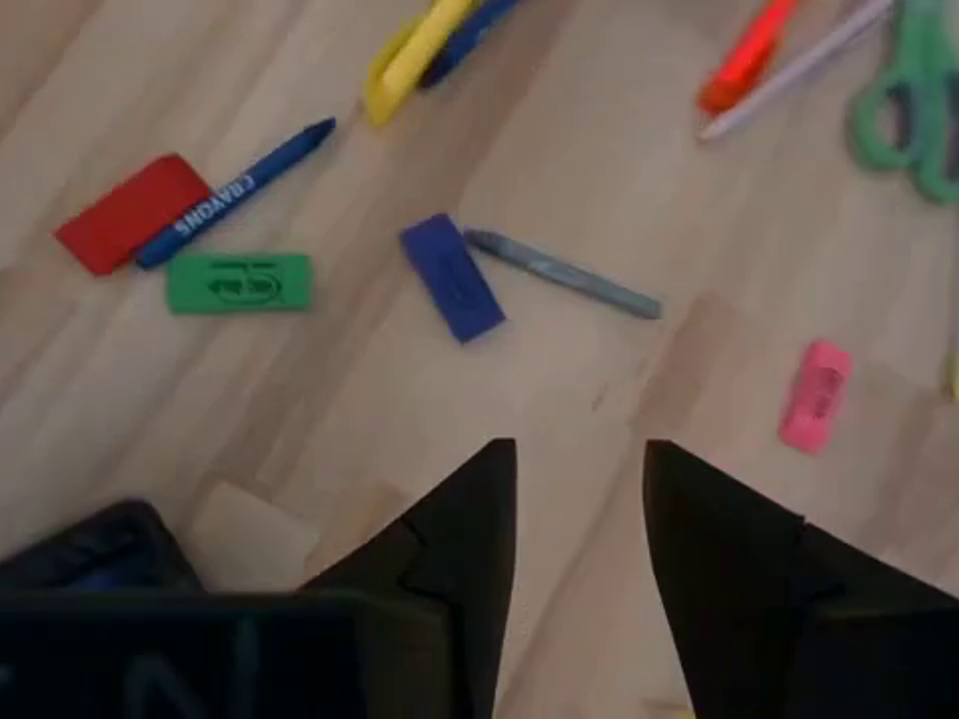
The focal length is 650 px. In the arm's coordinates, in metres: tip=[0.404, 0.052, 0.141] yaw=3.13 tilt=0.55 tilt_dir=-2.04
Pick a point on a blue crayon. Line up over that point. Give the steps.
Blue crayon: at (236, 192)
Going straight down, the gripper lands at: (458, 467)
Gap right in the image: about -0.084 m
Gap up in the image: about 0.099 m
Image right, in the arm's axes = (cos(yaw), sin(yaw)) = (cos(3.13), sin(3.13)) = (-1.000, 0.012)
Image up, in the arm's axes = (-sin(yaw), cos(yaw)) = (-0.012, -1.000)
Move = gap right * image right + gap up * image up = -0.084 * (-1.000, 0.012) + 0.099 * (-0.012, -1.000) = (0.083, -0.100) m
Goal = tip + move = (0.404, 0.052) + (0.083, -0.100) = (0.487, -0.048) m
Length of the move = sqrt(0.083^2 + (-0.100)^2) = 0.130 m
Lined up before moving (within 0.02 m)? 0.130 >= 0.02, so no
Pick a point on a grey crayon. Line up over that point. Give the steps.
Grey crayon: at (564, 278)
Going straight down, the gripper lands at: (458, 467)
Gap right in the image: about 0.042 m
Gap up in the image: about 0.076 m
Image right, in the arm's axes = (cos(yaw), sin(yaw)) = (cos(3.13), sin(3.13)) = (-1.000, 0.012)
Image up, in the arm's axes = (-sin(yaw), cos(yaw)) = (-0.012, -1.000)
Move = gap right * image right + gap up * image up = 0.042 * (-1.000, 0.012) + 0.076 * (-0.012, -1.000) = (-0.043, -0.075) m
Goal = tip + move = (0.404, 0.052) + (-0.043, -0.075) = (0.361, -0.023) m
Length of the move = sqrt((-0.043)^2 + (-0.075)^2) = 0.086 m
Lined up before moving (within 0.02 m)? 0.086 >= 0.02, so no
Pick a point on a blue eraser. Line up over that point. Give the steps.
Blue eraser: at (452, 278)
Going straight down, the gripper lands at: (458, 467)
Gap right in the image: about -0.005 m
Gap up in the image: about 0.073 m
Image right, in the arm's axes = (cos(yaw), sin(yaw)) = (cos(3.13), sin(3.13)) = (-1.000, 0.012)
Image up, in the arm's axes = (-sin(yaw), cos(yaw)) = (-0.012, -1.000)
Move = gap right * image right + gap up * image up = -0.005 * (-1.000, 0.012) + 0.073 * (-0.012, -1.000) = (0.004, -0.073) m
Goal = tip + move = (0.404, 0.052) + (0.004, -0.073) = (0.408, -0.021) m
Length of the move = sqrt(0.004^2 + (-0.073)^2) = 0.073 m
Lined up before moving (within 0.02 m)? 0.073 >= 0.02, so no
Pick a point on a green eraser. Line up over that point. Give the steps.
Green eraser: at (240, 284)
Going straight down, the gripper lands at: (458, 467)
Gap right in the image: about -0.081 m
Gap up in the image: about 0.066 m
Image right, in the arm's axes = (cos(yaw), sin(yaw)) = (cos(3.13), sin(3.13)) = (-1.000, 0.012)
Image up, in the arm's axes = (-sin(yaw), cos(yaw)) = (-0.012, -1.000)
Move = gap right * image right + gap up * image up = -0.081 * (-1.000, 0.012) + 0.066 * (-0.012, -1.000) = (0.080, -0.067) m
Goal = tip + move = (0.404, 0.052) + (0.080, -0.067) = (0.484, -0.015) m
Length of the move = sqrt(0.080^2 + (-0.067)^2) = 0.104 m
Lined up before moving (within 0.02 m)? 0.104 >= 0.02, so no
